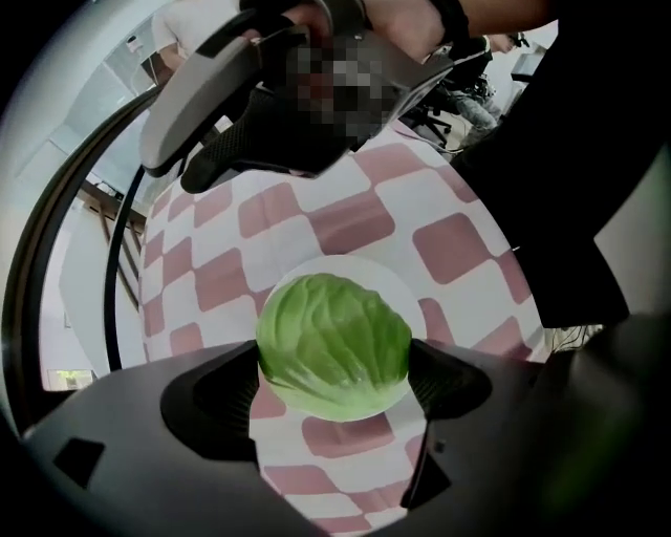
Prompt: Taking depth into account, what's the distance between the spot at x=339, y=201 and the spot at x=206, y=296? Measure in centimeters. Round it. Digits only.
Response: 20

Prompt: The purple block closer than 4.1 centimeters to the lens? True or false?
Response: purple block not visible

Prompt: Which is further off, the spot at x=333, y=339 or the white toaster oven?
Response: not in this picture

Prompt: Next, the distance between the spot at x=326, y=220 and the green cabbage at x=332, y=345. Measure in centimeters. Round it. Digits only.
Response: 13

